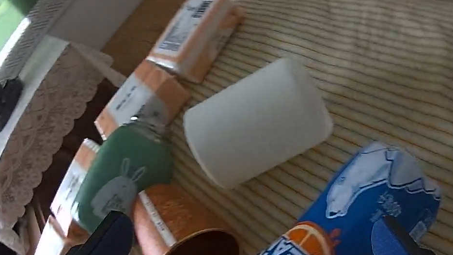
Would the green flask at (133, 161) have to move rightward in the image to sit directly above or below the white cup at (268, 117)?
Yes.

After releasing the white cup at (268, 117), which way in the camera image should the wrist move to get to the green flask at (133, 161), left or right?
Left.

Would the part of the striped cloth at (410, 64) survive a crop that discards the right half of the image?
No.

